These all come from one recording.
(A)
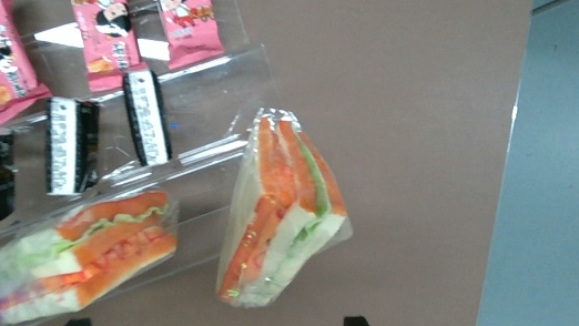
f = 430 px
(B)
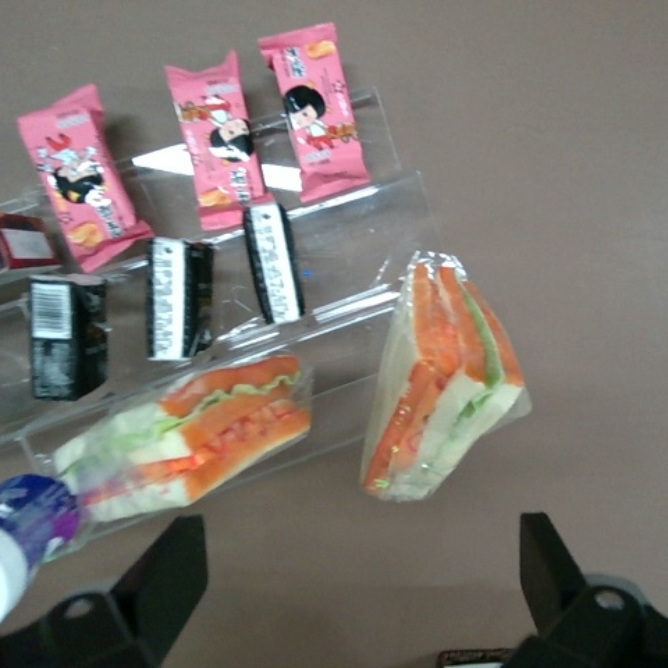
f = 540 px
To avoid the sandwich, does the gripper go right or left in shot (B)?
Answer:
Right
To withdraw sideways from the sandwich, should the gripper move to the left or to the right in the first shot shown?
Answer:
Right
